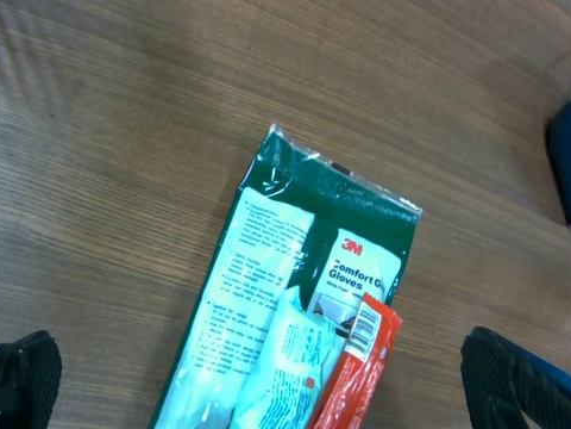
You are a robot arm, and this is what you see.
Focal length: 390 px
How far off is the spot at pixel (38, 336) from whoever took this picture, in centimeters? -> It's 8.3 cm away.
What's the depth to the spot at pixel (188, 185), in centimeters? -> 24.8 cm or so.
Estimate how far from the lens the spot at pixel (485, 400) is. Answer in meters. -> It's 0.085 m away.
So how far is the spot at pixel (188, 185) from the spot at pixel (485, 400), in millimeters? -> Best guess: 204 mm.
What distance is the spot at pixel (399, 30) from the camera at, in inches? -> Roughly 13.2 in from the viewpoint.
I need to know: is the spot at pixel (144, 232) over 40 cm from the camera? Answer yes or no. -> No.
